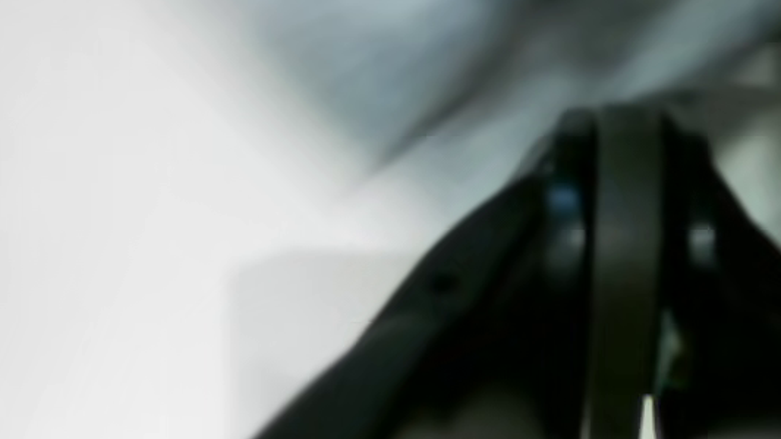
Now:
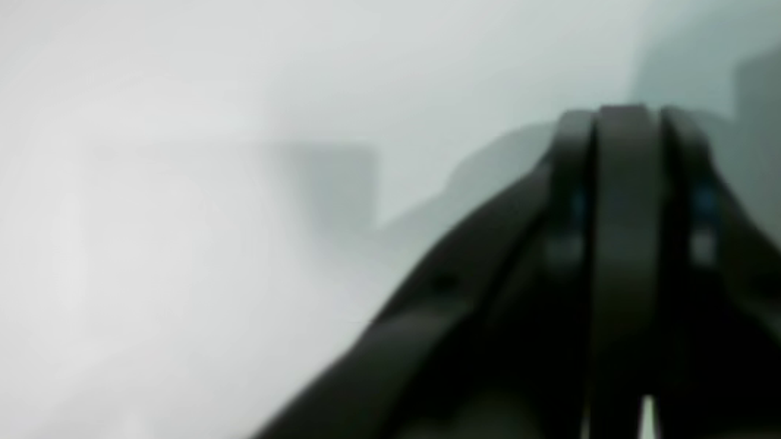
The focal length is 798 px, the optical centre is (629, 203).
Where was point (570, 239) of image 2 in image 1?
on the gripper
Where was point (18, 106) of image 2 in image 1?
out of view
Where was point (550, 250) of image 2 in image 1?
on the gripper
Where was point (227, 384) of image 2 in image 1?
out of view
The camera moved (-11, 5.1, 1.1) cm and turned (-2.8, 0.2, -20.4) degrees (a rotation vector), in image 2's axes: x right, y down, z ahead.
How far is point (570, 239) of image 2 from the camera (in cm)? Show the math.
Same point in image 1: it moves with the camera, so can't triangulate
Estimated depth ≈ 9.1 cm
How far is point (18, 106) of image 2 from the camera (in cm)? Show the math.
Same point in image 1: out of view, so can't triangulate
Estimated depth ≈ 12.4 cm
